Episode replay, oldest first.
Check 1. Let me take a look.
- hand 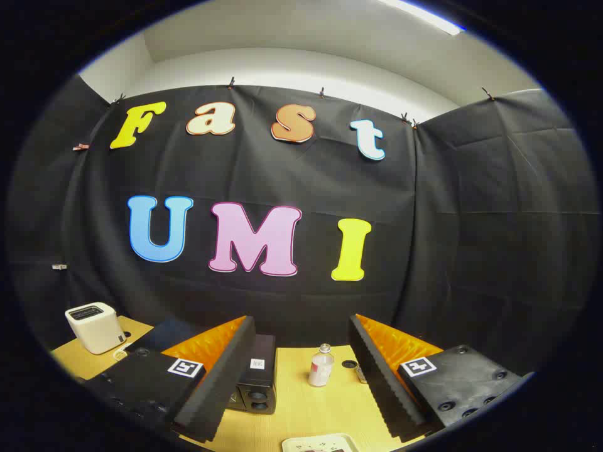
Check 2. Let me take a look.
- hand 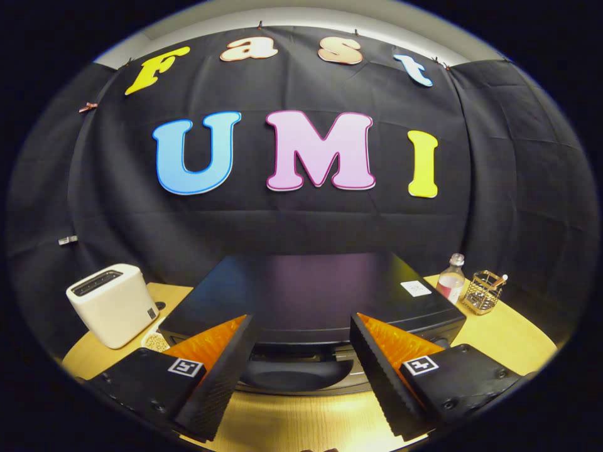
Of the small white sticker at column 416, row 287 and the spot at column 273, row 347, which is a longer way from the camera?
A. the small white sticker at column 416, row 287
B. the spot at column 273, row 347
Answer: A
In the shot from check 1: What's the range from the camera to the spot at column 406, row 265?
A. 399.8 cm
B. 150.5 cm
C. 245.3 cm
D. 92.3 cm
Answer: D
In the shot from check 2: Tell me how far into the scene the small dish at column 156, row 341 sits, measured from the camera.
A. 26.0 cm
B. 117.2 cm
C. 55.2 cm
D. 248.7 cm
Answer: A
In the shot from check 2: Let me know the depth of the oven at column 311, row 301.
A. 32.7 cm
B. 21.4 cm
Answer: B
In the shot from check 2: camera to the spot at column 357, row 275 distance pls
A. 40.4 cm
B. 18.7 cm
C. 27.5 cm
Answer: C
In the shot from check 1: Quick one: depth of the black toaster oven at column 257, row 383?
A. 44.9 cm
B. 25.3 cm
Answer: B
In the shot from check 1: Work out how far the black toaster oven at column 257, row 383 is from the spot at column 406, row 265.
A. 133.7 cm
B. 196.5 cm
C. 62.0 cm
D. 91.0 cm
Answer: D
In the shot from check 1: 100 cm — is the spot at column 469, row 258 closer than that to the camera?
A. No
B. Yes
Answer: B
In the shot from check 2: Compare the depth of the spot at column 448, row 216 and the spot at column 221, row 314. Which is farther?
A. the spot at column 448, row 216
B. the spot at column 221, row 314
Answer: A
